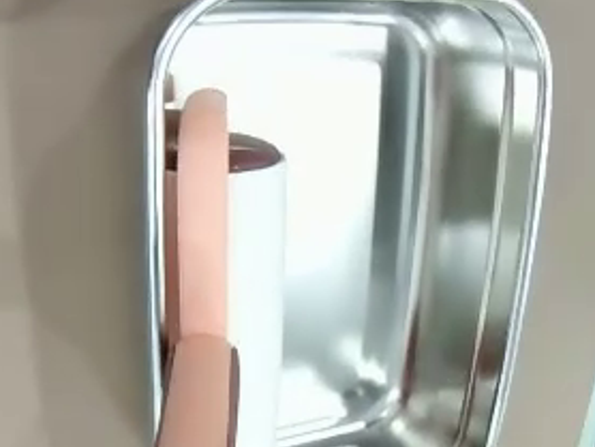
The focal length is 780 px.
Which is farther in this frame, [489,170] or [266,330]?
[489,170]

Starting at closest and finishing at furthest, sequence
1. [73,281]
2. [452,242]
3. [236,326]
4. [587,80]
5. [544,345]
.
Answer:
[236,326] → [73,281] → [452,242] → [587,80] → [544,345]

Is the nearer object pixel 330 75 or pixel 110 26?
pixel 110 26

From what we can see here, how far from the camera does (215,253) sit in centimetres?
19.5

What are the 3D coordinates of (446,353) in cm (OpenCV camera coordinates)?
(5.7, 4.8, 28.8)

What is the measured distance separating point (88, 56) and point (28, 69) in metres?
0.019

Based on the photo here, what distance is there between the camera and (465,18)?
0.791 feet

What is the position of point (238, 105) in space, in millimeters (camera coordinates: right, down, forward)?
(-18, -38, 250)

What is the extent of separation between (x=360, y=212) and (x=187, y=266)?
0.342 ft

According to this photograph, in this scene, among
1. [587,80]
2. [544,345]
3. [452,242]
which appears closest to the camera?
[452,242]

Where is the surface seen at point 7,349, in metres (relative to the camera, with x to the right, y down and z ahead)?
(-0.094, 0.041, 0.239)

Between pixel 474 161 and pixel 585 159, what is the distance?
3.65 inches

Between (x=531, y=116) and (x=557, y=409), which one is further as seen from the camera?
(x=557, y=409)

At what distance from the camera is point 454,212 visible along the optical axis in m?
0.275

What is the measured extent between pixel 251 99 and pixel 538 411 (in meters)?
0.218

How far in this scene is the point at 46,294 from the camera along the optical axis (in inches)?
9.46

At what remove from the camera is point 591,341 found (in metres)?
0.366

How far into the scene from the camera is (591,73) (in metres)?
0.315

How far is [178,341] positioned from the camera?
197 mm

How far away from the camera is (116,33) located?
0.743ft

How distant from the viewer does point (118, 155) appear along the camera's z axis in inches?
9.38

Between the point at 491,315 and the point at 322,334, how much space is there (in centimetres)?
6.6
